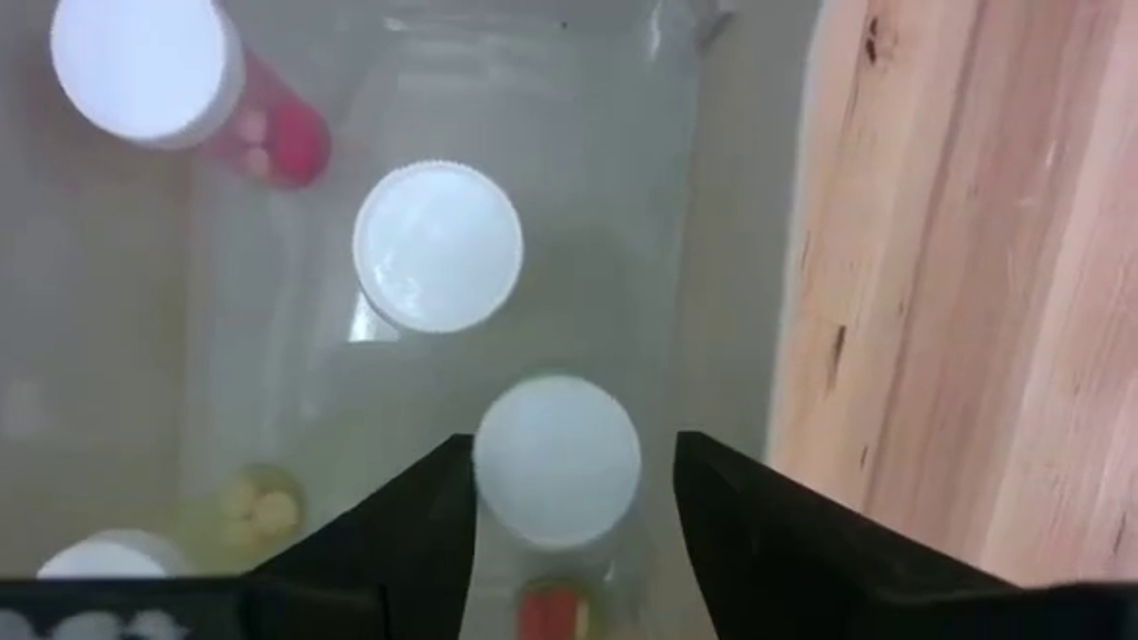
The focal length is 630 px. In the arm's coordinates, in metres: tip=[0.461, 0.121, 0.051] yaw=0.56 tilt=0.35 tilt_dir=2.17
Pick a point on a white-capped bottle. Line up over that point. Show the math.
White-capped bottle: at (558, 459)
Going straight down, the gripper lands at: (583, 463)
Offset right in the picture ≈ -0.005 m
Offset up in the picture ≈ 0.003 m
Picture right, in the arm's axes = (cos(yaw), sin(yaw)) = (cos(0.56), sin(0.56)) = (0.847, 0.531)
Picture up, in the arm's axes = (-sin(yaw), cos(yaw)) = (-0.531, 0.847)
Move = offset right · picture right + offset up · picture up = -0.005 · (0.847, 0.531) + 0.003 · (-0.531, 0.847) = (-0.006, 0.000) m
New position = tip + move = (0.461, 0.121) + (-0.006, 0.000) = (0.455, 0.121) m
Distance to move = √((-0.006)² + 0.000²) = 0.006 m
Lined up already (within 0.02 m)? 0.006 < 0.02, so yes
